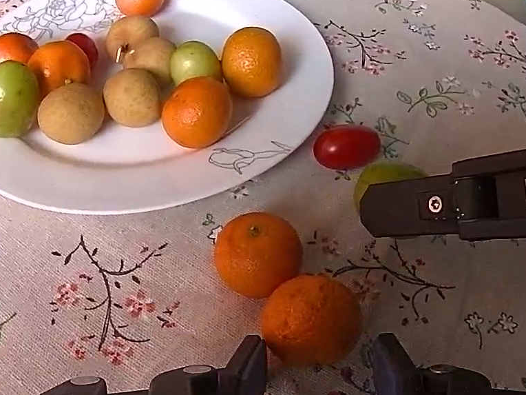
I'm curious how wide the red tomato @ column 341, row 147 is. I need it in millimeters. 19 millimeters
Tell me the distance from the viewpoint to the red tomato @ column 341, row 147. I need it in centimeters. 22.5 centimeters
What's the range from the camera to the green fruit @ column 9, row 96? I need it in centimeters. 18.3 centimeters
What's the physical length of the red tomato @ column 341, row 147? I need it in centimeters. 3.1 centimeters
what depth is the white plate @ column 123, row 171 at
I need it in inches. 7.9 inches
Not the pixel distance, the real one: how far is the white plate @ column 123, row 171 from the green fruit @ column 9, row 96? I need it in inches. 2.4 inches
